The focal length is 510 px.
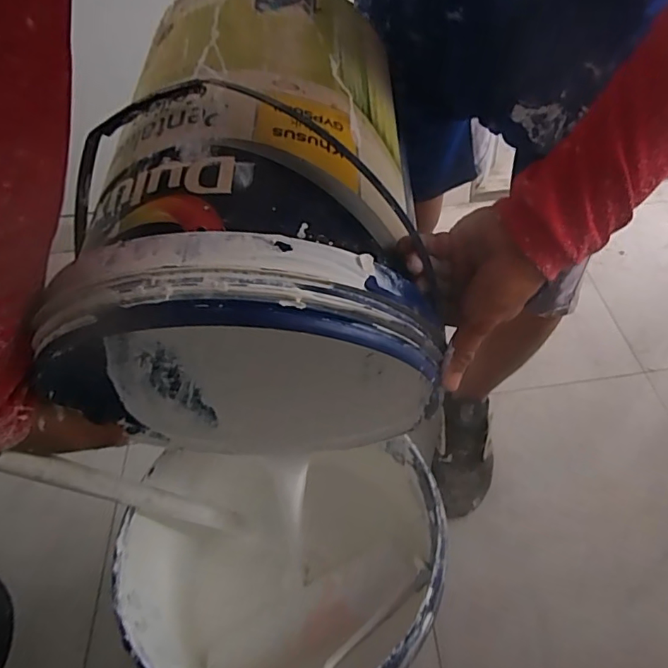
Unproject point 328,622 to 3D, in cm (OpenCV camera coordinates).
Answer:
(-0.3, 29.8, 53.6)

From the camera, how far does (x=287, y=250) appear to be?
30.4cm

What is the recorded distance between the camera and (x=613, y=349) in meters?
0.992

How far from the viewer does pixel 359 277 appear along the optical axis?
0.318m

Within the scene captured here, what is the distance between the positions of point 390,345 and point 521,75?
0.309m

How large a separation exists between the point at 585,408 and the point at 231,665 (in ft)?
2.364

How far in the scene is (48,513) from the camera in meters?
0.916

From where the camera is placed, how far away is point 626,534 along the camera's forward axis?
801 mm

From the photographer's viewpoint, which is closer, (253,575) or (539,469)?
(253,575)

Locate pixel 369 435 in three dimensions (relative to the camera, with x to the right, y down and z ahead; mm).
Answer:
(37, 101, 509)

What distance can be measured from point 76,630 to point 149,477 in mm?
431

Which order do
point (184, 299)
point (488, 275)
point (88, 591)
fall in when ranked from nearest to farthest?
point (184, 299), point (488, 275), point (88, 591)

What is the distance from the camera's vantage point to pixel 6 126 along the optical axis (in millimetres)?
249

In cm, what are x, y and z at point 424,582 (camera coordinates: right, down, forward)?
(9.0, 24.3, 49.7)

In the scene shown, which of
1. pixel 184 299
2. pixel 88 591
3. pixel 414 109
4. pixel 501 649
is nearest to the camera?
pixel 184 299

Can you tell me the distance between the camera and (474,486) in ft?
2.733

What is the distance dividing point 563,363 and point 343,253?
0.802 metres

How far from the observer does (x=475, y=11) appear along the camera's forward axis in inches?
18.23

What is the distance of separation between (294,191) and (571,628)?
0.754 meters

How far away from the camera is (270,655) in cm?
54.6

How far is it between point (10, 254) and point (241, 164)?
0.144 m

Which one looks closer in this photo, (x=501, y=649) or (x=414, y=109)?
(x=414, y=109)
